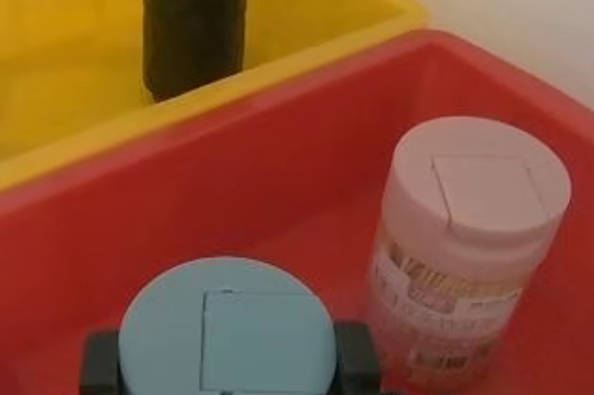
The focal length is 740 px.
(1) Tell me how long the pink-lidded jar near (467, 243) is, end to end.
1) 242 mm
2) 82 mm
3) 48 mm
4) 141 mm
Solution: 2
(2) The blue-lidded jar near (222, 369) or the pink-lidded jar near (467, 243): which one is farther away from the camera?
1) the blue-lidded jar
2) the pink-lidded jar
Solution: 2
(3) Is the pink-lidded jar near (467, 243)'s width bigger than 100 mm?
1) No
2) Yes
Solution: 1
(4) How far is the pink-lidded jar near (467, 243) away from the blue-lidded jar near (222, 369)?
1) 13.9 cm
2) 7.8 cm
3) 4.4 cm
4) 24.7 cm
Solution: 2
